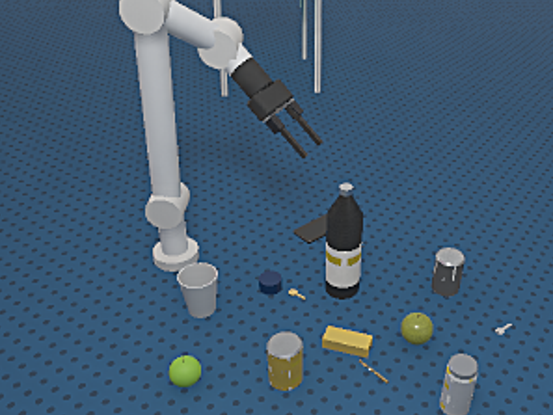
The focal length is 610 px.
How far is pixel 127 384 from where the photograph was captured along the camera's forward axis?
136.4 cm

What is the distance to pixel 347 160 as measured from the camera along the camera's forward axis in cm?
212.2

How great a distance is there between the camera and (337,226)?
1.423 m

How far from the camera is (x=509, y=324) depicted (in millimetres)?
1439

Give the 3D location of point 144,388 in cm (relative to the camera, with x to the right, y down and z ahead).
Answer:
(-27.4, 38.4, 135.2)

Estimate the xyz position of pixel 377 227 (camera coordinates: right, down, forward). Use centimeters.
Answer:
(29.9, 6.1, 179.4)

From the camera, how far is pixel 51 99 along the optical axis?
2.550 m

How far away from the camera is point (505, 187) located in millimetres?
1960

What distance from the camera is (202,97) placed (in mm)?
2558

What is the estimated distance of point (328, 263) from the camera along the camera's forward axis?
1509 mm

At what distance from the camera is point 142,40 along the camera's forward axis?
52.72 inches

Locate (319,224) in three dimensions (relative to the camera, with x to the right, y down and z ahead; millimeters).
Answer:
(129, 50, 1805)

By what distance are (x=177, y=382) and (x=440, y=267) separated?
0.671 metres
